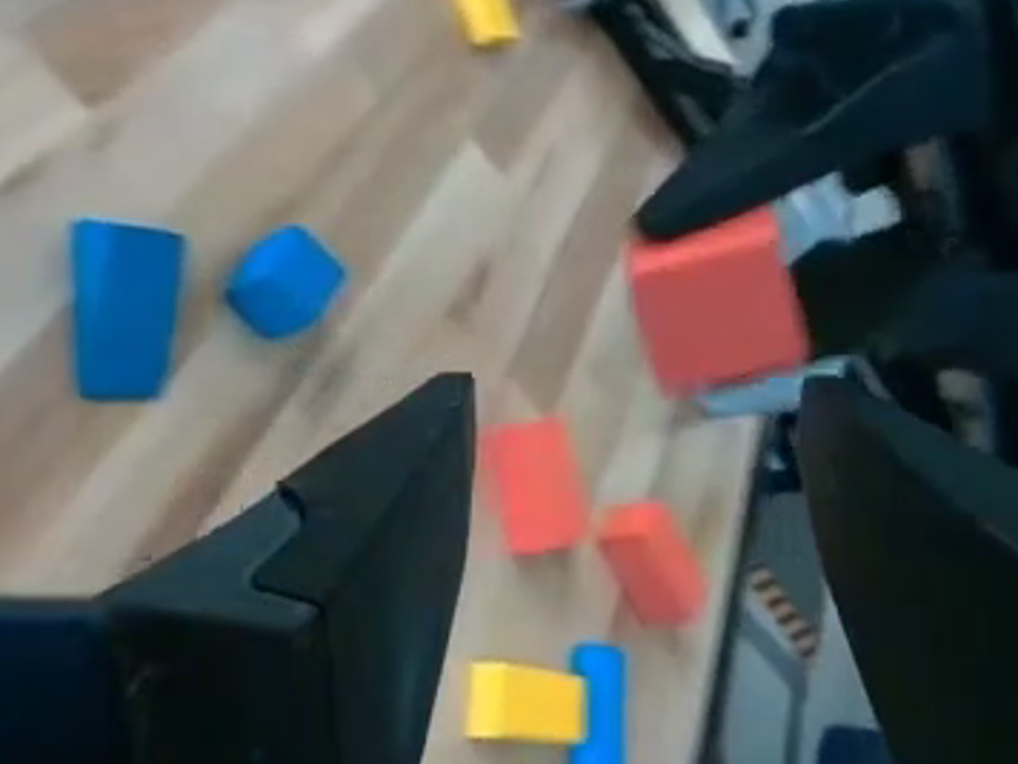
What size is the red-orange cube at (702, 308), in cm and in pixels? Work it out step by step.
Real span ≈ 3.2 cm
Opposite edges: (638, 326), (790, 285)
Span in the image = √((790 - 638)² + (326 - 285)²) = 157 px
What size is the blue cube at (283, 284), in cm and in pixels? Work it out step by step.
Real span ≈ 4.3 cm
Opposite edges: (245, 323), (322, 246)
Span in the image = √((322 - 245)² + (323 - 246)²) = 109 px
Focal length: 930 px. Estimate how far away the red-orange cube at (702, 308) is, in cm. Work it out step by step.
Depth = focal length × real span / span in the image = 930 × 3.2 / 157 = 19.0 cm
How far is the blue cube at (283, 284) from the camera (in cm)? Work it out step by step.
Depth = focal length × real span / span in the image = 930 × 4.3 / 109 = 36.7 cm
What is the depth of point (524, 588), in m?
0.45
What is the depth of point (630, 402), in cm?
57.0
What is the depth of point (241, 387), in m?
0.37
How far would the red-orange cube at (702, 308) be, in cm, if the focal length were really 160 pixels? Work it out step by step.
Depth = focal length × real span / span in the image = 160 × 3.2 / 157 = 3.3 cm
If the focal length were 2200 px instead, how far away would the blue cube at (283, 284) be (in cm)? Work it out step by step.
Depth = focal length × real span / span in the image = 2200 × 4.3 / 109 = 86.8 cm
